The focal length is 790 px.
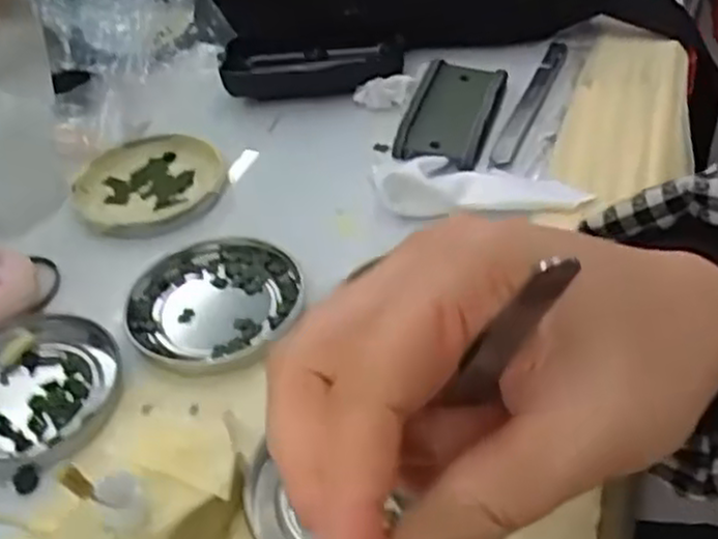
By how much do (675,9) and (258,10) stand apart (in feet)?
0.880

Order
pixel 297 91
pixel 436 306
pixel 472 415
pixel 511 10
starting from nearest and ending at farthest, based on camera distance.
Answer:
pixel 436 306 < pixel 472 415 < pixel 297 91 < pixel 511 10

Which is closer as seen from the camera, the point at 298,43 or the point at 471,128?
the point at 471,128

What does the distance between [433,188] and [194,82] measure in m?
0.202

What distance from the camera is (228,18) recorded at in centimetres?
53.3

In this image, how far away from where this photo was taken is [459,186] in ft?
1.272

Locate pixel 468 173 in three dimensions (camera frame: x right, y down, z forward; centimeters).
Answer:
(5.5, -4.8, 40.0)

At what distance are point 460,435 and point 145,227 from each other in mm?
255

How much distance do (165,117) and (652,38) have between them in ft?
1.025

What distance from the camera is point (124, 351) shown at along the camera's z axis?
0.341m

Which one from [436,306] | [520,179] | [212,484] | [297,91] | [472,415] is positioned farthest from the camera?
[297,91]

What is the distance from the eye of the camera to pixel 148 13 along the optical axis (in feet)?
1.818

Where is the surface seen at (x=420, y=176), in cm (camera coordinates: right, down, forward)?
(2.9, -4.5, 38.2)

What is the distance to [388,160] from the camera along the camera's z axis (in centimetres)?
42.7

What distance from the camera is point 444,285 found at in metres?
0.168

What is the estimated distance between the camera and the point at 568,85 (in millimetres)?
466

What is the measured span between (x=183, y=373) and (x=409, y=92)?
221 mm

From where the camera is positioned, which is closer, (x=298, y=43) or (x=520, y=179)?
(x=520, y=179)

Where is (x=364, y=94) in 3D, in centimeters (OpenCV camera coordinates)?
(0.3, -10.3, 47.1)

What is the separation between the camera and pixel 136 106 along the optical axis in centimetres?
49.2

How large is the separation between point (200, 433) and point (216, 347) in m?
0.076

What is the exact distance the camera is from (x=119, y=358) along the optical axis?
13.33 inches

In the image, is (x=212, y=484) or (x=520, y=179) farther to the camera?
(x=520, y=179)
